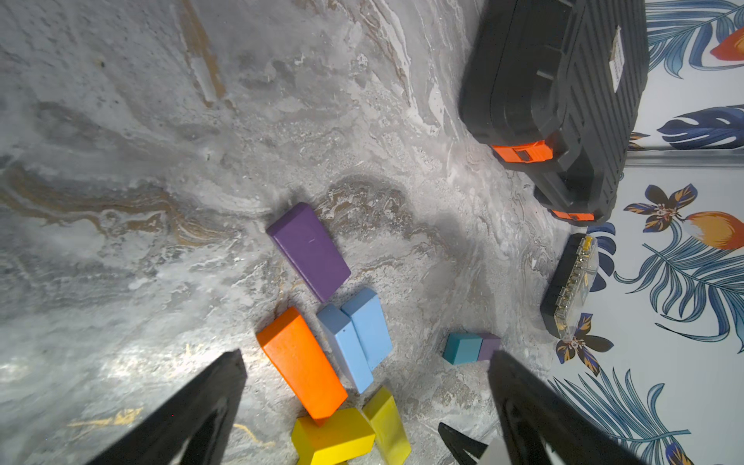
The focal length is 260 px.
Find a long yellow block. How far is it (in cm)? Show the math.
Location: (326, 444)
Opposite edges: (294, 446), (372, 430)
Size in the image = sqrt((372 - 294)^2 + (446 - 430)^2) = 80 px
True size ≈ 6.2 cm
Distance from the camera = focal length * true size / size in the image = 260 * 6.2 / 80 = 20.1 cm
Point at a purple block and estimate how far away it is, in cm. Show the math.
Location: (298, 235)
Opposite edges: (284, 214), (339, 286)
Size in the image = sqrt((339 - 284)^2 + (286 - 214)^2) = 91 px
True size ≈ 6.1 cm
Distance from the camera = focal length * true size / size in the image = 260 * 6.1 / 91 = 17.4 cm
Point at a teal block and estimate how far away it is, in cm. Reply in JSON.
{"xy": [463, 344], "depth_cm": 31.0}
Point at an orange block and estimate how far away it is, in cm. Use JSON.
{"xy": [288, 341], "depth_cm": 16.6}
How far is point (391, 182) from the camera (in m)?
0.220
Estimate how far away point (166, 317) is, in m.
0.137
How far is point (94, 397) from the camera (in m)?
0.124
